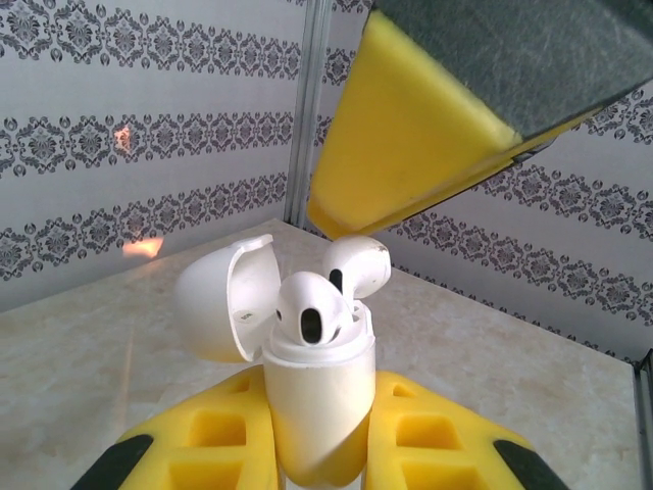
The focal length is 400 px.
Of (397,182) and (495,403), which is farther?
(495,403)

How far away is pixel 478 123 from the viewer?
67mm

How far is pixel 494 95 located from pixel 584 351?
68.8cm

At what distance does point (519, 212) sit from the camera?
0.697 meters

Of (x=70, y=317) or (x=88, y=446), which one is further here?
(x=70, y=317)

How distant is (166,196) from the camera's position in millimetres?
678

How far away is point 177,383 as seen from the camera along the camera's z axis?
1.465 feet

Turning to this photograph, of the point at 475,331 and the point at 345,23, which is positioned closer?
the point at 475,331

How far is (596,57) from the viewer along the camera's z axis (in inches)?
2.72

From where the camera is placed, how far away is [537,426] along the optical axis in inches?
18.13

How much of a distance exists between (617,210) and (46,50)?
81.9 cm

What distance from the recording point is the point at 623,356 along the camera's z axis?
0.663m

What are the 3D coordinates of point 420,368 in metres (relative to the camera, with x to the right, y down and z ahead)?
(0.133, 0.157, 0.527)

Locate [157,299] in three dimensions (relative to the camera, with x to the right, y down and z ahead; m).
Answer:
(-0.236, 0.075, 0.583)

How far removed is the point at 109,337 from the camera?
497 millimetres

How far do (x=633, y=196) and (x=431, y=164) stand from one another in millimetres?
697

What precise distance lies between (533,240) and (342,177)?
716 mm
